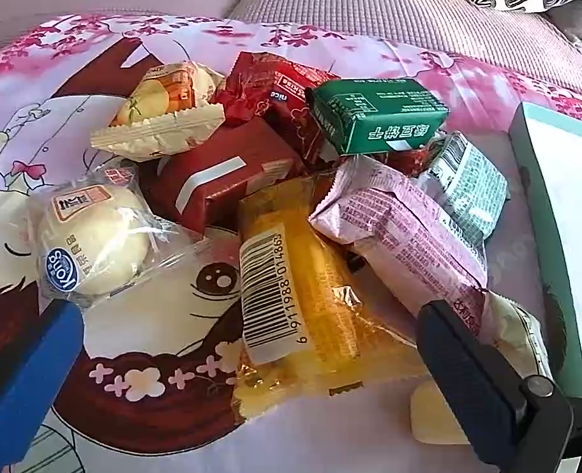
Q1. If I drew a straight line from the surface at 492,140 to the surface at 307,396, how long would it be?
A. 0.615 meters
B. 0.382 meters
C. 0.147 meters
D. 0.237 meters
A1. D

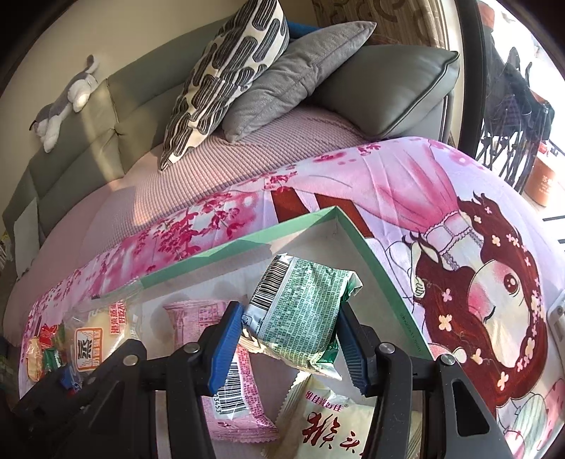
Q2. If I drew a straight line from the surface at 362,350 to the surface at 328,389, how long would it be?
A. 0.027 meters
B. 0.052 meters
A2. B

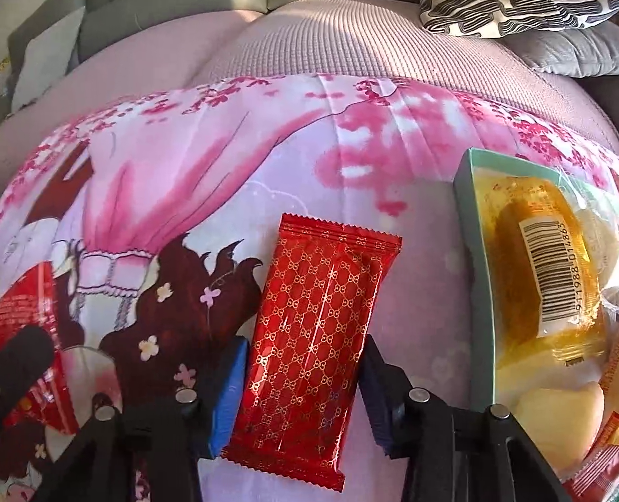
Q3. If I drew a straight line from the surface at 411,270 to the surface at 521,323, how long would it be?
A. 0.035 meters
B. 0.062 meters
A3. B

